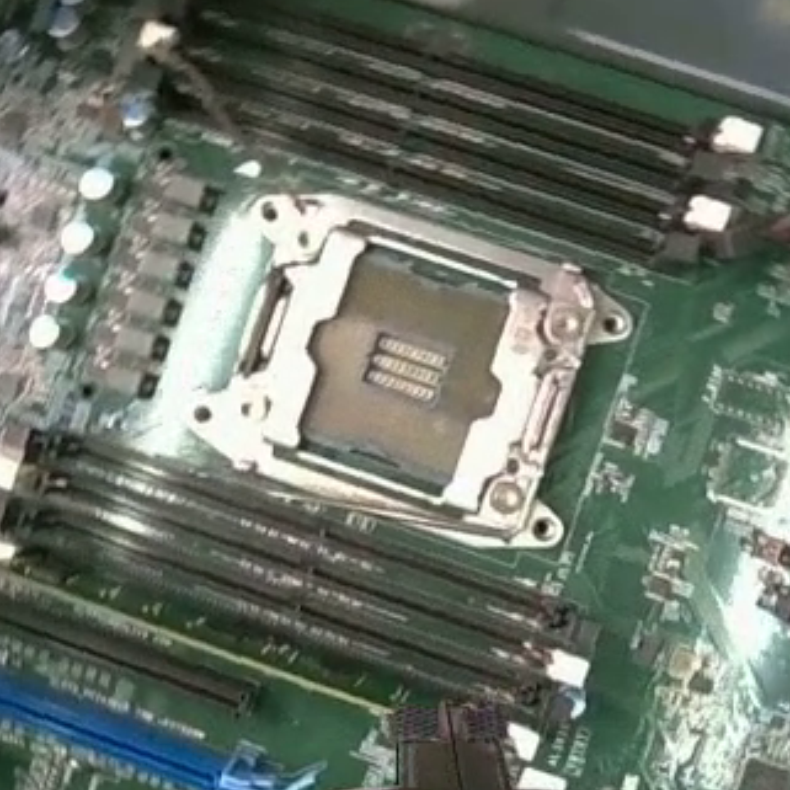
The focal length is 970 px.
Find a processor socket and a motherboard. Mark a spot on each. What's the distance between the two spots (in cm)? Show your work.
Processor socket: pixel (412, 353), depth ≈ 25.4 cm
Motherboard: pixel (331, 360), depth ≈ 25.4 cm
Difference in the image plane ≈ 2.1 cm
Depth difference = 25.4 − 25.4 = 0.0 cm
Straight-line distance = √(difference in the image plane² + depth difference²) = √(2.1² + 0.0²) = 2.1 cm
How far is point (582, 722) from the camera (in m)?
0.251
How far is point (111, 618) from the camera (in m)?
0.261
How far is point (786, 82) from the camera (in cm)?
23.7
